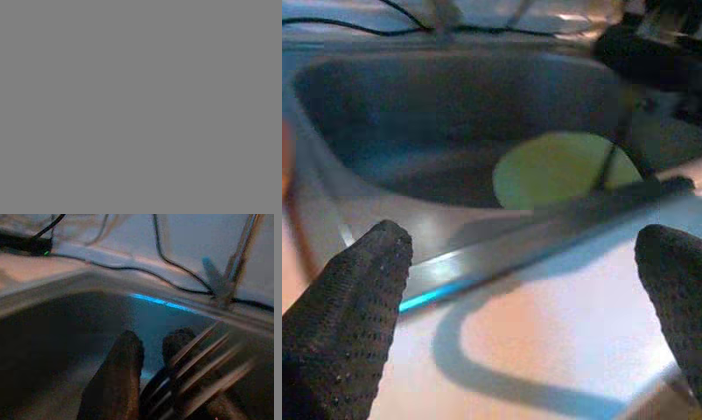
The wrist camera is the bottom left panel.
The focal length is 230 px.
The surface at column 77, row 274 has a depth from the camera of 42.7 cm.
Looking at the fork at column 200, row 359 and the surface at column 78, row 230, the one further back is the surface at column 78, row 230.
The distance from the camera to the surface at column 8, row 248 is 49.6 cm.
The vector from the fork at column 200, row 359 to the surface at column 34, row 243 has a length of 52.5 cm.
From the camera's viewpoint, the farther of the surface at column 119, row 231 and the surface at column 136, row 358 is the surface at column 119, row 231.
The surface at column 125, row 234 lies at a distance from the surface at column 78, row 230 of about 11.2 cm.
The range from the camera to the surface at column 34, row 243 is 49.8 cm.
